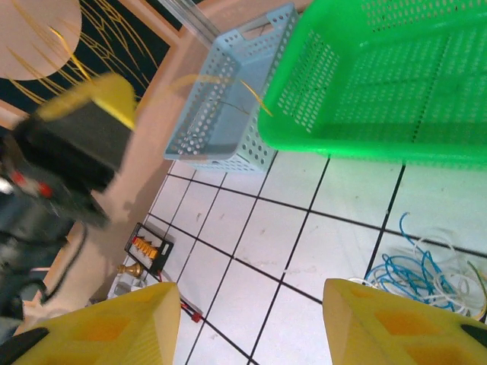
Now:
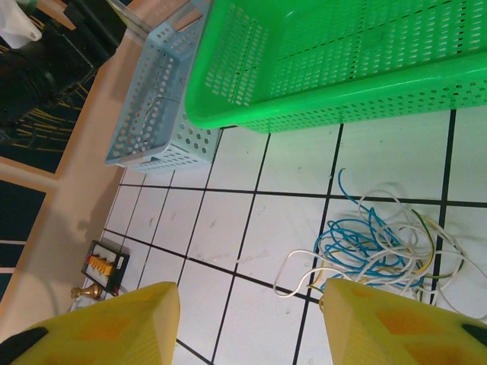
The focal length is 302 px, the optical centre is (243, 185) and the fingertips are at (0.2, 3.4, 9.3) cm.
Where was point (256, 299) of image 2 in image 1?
[301, 310]
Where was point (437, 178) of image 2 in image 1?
out of view
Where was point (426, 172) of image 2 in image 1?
[483, 227]
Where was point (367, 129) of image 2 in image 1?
[430, 175]
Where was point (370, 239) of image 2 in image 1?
[420, 277]
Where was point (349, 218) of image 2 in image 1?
[403, 255]
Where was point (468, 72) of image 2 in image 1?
out of view
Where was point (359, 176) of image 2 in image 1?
[416, 217]
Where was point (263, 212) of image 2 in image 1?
[315, 231]
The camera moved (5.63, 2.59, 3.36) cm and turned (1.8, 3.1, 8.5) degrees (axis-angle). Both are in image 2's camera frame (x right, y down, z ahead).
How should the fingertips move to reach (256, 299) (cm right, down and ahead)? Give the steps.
Same point in image 1: (301, 310)
Lens distortion: small
Corrected for the turn = (301, 310) rotated by (-1.8, -3.1, -8.5) degrees = (303, 311)
Disparity in x = 303 - 256 = 47 px
Pixels from centre = 303 - 243 = 60 px
Depth = (focal length · move right - pixels from centre · move ahead) / disparity = (302 · 5.63 - 60 · 3.36) / 47 = (1700.26 - 201.6) / 47 = 1498.66 / 47 = 31.9 cm
Right of the camera ≈ 1.4 cm
Down from the camera ≈ 12.2 cm
Offset = (right, down, depth) - fingertips = (1.4, 12.2, 31.9) - (0.2, 3.4, 9.3) = (1.2, 8.8, 22.6) cm
Would closing now pinch that exact spot? no
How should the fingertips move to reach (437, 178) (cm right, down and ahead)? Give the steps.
Same point in image 1: out of view, so can't triangulate
Depth ≈ 23.9 cm
Right of the camera ≈ 15.6 cm
Down from the camera ≈ -0.6 cm
Offset = (right, down, depth) - fingertips = (15.6, -0.6, 23.9) - (0.2, 3.4, 9.3) = (15.4, -4.0, 14.6) cm
Would closing now pinch that exact spot? no
